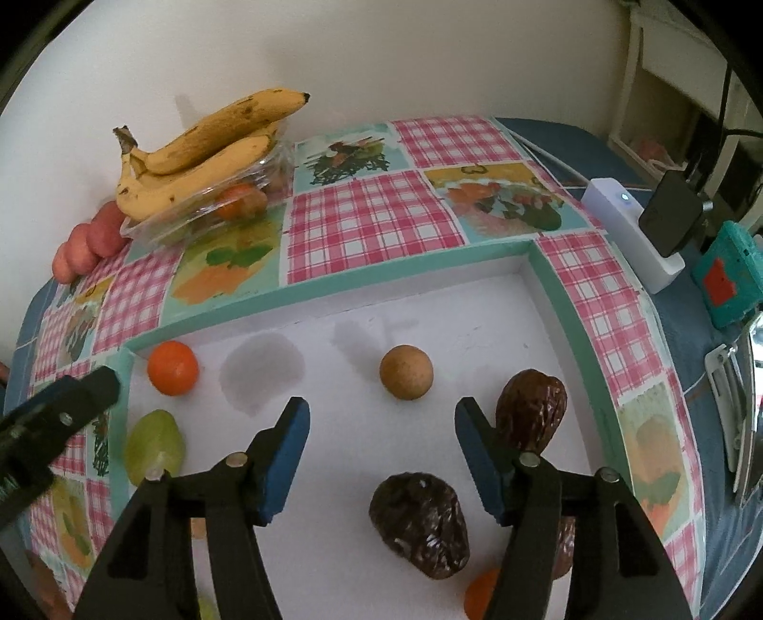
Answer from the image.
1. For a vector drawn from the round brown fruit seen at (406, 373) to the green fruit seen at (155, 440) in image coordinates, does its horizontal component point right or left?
left
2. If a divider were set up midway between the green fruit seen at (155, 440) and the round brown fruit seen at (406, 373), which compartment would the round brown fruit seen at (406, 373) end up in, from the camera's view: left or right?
right
